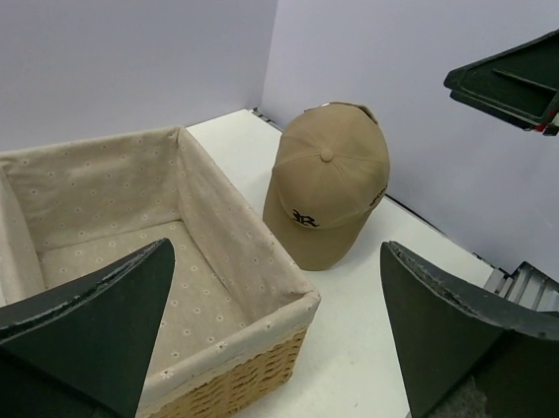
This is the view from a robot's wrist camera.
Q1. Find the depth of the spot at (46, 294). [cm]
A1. Around 9 cm.

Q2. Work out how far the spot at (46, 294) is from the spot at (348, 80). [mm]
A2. Roughly 851 mm in a straight line.

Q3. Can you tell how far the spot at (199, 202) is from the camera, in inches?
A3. It's 22 in away.

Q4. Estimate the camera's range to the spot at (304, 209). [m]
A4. 0.56 m, roughly.

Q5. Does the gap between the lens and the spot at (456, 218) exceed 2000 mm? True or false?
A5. false

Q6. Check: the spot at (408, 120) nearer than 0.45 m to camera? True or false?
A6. false

